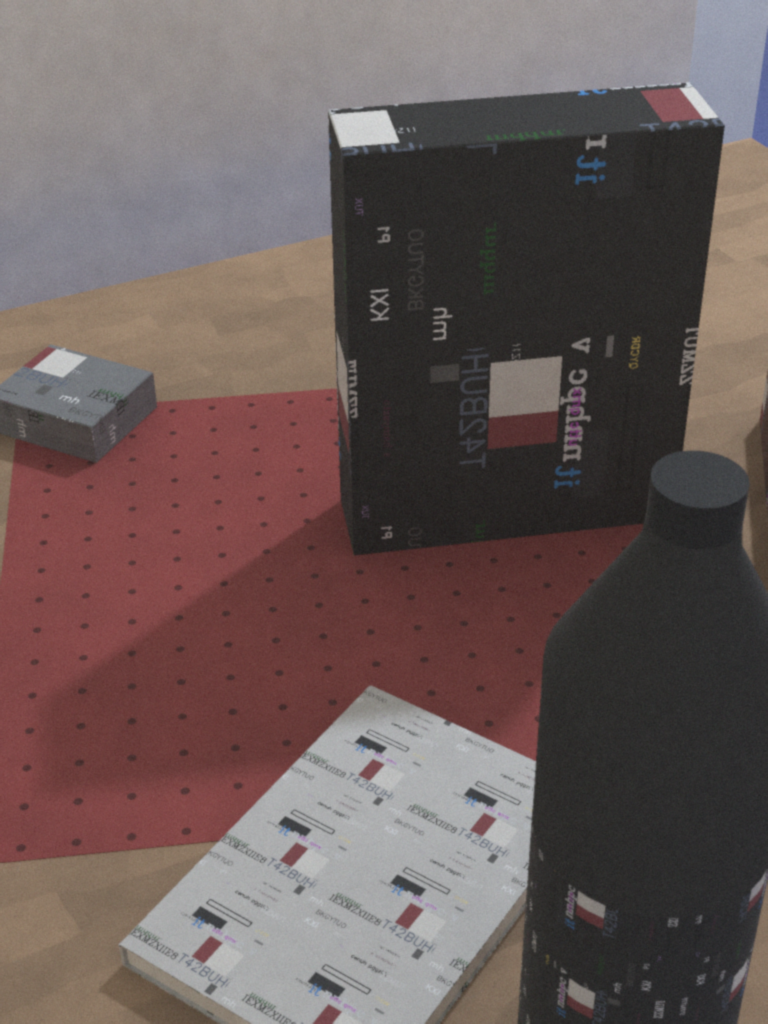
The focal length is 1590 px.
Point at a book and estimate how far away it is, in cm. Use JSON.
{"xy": [353, 880], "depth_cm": 73.9}
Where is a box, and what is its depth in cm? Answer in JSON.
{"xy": [515, 308], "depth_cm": 86.6}
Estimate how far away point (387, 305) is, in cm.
85.2
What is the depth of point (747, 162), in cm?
138.0
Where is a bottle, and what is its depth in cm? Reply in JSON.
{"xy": [653, 772], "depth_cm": 50.7}
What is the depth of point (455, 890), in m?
0.733
